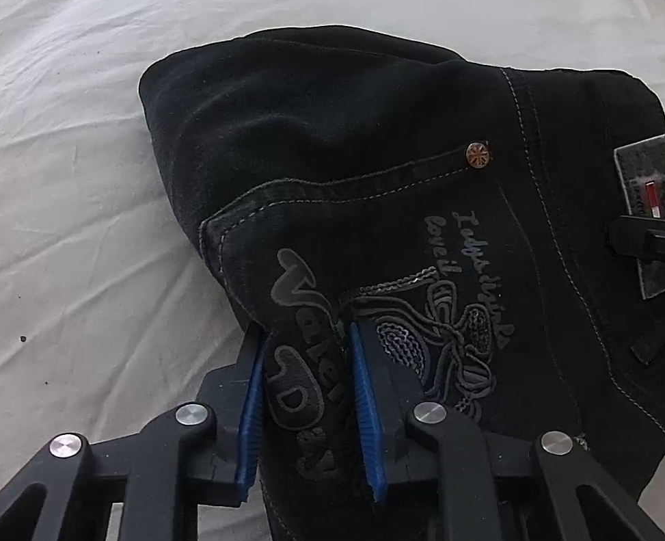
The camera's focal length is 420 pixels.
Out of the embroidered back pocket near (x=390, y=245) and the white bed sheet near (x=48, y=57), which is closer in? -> the embroidered back pocket
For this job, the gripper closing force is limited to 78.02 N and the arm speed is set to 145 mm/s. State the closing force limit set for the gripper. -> The gripper closing force is limited to 78.02 N.
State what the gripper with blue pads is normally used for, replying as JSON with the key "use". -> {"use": "grasping and holding objects"}
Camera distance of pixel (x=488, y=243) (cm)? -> 15.5 cm
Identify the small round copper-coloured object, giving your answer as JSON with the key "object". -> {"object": "metal rivet"}
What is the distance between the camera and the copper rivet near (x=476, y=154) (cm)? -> 16.0 cm
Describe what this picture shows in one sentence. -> A gripper with blue-padded jaws is pinching the embroidered pocket of a pair of black denim pants lying on a white sheet.
